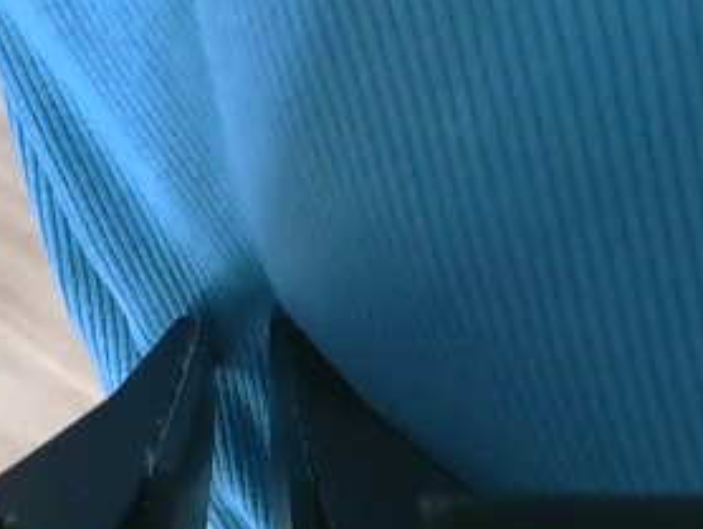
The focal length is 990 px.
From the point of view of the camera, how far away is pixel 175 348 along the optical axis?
0.13m

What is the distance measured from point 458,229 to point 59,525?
5.2 centimetres

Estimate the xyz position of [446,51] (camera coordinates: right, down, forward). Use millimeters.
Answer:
(9, -21, 99)

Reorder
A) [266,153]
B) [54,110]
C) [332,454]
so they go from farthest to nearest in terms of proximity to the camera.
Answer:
[54,110]
[266,153]
[332,454]

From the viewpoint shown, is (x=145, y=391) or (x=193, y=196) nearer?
(x=145, y=391)

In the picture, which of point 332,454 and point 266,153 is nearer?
point 332,454

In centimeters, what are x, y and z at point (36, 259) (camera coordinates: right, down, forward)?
(-6.0, -0.1, 18.5)

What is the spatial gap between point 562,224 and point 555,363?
0.01 m

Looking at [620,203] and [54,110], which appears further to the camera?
[54,110]

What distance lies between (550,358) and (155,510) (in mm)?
45

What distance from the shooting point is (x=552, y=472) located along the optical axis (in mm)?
110

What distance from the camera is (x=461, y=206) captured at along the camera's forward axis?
10.4cm

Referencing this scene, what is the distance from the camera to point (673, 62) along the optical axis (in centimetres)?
9.0

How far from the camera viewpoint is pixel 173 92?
126 millimetres

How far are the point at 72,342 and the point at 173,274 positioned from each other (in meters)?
0.06

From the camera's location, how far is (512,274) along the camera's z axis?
10.5cm

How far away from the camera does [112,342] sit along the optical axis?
15.7cm

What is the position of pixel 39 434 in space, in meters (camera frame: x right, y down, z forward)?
(-0.069, 0.037, 0.214)

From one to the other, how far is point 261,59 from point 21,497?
5.4 cm

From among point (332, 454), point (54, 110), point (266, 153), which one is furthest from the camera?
point (54, 110)

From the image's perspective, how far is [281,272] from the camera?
12.2 cm

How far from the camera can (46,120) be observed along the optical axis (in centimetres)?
14.0

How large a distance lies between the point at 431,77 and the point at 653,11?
22 millimetres
